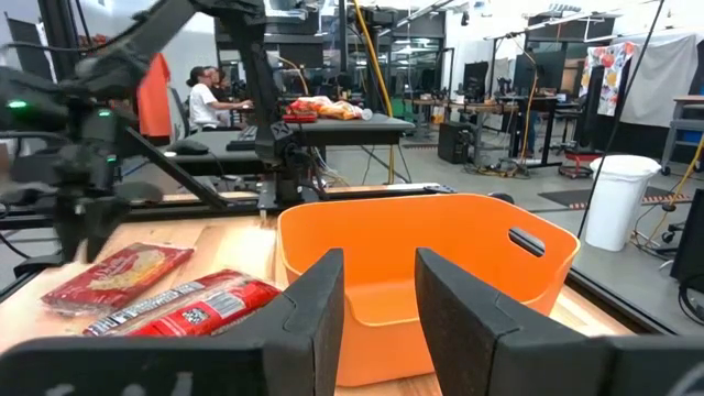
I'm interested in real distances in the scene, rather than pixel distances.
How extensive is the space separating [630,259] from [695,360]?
300.1 cm

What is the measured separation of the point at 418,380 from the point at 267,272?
0.901 feet

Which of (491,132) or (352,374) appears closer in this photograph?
(352,374)

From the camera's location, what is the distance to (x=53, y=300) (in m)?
0.410

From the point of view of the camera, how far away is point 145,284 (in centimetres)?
45.9

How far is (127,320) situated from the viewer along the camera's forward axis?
0.318 meters

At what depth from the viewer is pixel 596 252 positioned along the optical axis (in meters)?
2.451

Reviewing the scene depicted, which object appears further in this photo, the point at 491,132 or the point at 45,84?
the point at 491,132

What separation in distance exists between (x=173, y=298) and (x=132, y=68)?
0.328 meters

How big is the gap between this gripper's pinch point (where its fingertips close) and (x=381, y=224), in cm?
32.5

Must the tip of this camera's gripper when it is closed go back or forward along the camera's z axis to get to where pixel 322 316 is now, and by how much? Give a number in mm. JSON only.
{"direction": "back", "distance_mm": 42}

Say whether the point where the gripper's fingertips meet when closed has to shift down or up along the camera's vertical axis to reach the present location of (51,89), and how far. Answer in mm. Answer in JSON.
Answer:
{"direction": "up", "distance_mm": 152}

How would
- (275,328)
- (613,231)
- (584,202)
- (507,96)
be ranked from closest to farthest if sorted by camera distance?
(275,328)
(613,231)
(584,202)
(507,96)

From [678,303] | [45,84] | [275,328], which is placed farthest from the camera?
[678,303]

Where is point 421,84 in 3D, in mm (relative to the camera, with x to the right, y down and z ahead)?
(1068, -1717, 5295)

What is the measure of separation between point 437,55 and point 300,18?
2.055 metres

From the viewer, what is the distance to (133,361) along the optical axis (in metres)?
0.035

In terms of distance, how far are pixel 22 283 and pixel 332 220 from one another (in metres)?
0.431

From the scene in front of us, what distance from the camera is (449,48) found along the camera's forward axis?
5.190m

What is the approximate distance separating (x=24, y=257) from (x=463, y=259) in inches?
25.58

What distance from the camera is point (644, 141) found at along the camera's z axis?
4267 mm

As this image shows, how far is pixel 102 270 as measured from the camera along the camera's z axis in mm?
481

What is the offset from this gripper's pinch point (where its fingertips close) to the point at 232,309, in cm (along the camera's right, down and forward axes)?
(-12.0, 8.4, 22.1)

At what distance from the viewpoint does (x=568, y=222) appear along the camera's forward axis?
275.3 cm

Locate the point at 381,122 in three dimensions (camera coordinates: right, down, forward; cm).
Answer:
(9.9, -24.4, 113.5)

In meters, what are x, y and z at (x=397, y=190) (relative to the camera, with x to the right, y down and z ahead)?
(0.114, -0.021, 0.857)

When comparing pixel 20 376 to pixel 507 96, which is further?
pixel 507 96
